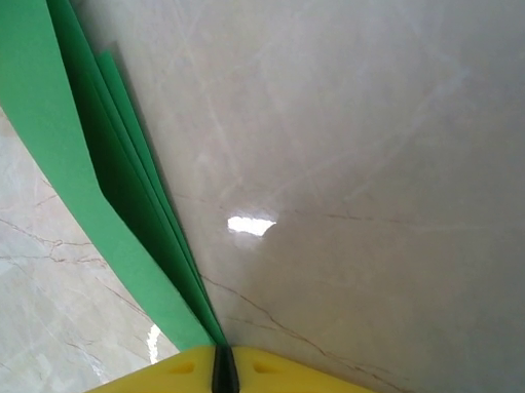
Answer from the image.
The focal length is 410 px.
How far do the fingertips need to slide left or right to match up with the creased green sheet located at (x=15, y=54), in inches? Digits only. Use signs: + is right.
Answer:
-1.9
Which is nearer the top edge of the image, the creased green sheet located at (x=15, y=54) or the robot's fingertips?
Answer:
the creased green sheet located at (x=15, y=54)
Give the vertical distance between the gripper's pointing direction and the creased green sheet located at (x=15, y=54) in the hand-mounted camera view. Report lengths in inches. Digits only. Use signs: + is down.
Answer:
-2.6
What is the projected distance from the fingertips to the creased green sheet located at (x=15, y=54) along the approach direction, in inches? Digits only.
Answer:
1.2
